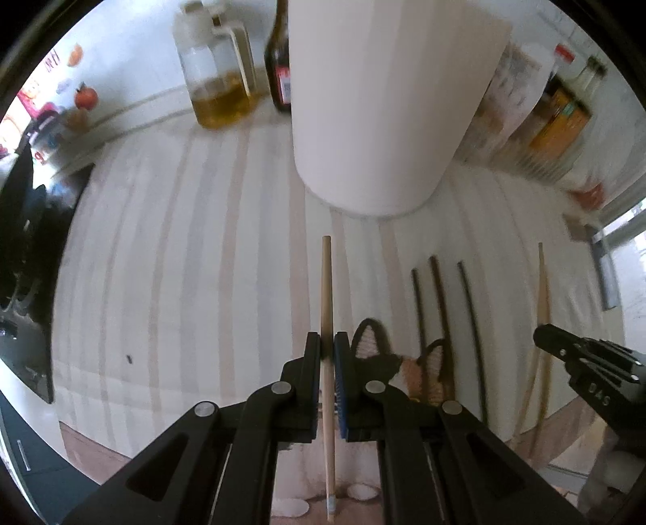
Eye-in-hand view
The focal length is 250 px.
(1) Checking: how far is the surface at column 432, row 303 from my camera right now?
Solution: 21.0cm
(2) Compare the tall white container near column 383, row 101 with the surface at column 252, row 145: which one is closer to the camera?
Solution: the tall white container near column 383, row 101
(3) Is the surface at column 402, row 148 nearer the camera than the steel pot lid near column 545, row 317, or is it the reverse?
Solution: not in frame
(4) Let me know the depth of the oil jug.
Solution: 20.4cm
